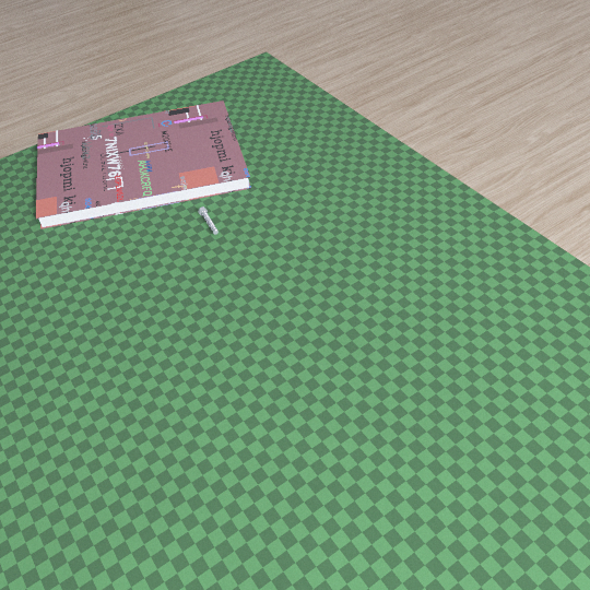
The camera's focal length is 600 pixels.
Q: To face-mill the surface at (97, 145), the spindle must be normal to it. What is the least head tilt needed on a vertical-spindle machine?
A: 0°
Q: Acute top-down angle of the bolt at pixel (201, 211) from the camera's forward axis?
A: 27°
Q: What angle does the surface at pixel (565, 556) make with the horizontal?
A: 0°
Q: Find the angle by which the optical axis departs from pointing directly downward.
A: 40°
